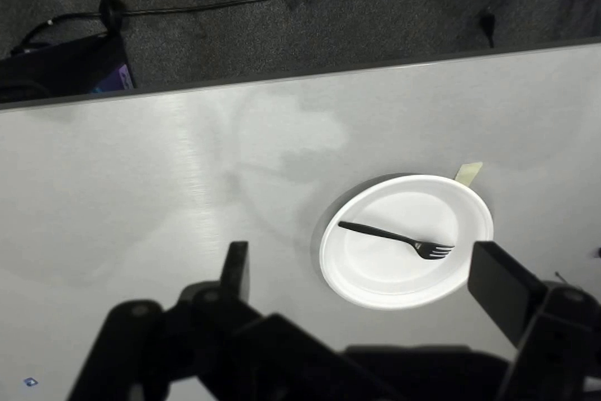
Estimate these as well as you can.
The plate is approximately 22.5 cm in width.
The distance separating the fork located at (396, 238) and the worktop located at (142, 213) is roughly 33.4 cm.
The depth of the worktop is 53.4 cm.
